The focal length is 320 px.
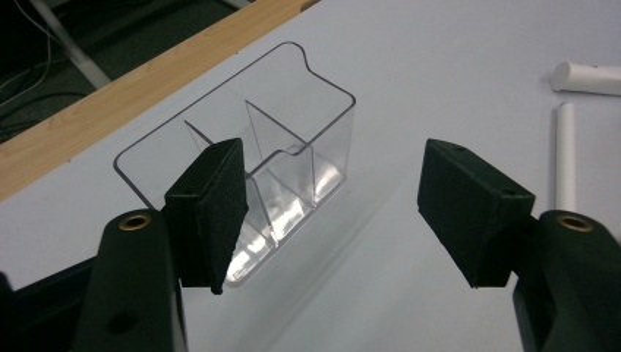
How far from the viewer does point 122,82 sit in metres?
0.38

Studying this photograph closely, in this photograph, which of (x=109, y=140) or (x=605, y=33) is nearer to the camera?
(x=109, y=140)

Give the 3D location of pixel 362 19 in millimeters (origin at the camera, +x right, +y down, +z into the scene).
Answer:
(64, -192, 389)

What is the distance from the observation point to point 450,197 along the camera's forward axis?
0.09 metres

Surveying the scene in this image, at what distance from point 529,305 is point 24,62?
2.01 metres

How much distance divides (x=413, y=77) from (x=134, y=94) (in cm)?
31.3

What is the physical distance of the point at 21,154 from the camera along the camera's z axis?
1.065ft

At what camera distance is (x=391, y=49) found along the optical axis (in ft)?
1.17

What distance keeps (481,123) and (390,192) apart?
0.12 m

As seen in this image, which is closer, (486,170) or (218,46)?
(486,170)

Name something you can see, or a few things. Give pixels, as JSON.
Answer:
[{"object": "organizer", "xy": [249, 169]}]

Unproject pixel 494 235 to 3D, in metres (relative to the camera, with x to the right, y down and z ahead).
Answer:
(0.044, 0.014, 0.076)

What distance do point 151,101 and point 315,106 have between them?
0.23 meters

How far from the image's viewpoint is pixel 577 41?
34.5cm

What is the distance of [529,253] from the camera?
0.07m

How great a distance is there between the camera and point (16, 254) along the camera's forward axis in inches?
9.67

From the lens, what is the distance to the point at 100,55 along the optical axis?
1.50 m

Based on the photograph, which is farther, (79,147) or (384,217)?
(79,147)
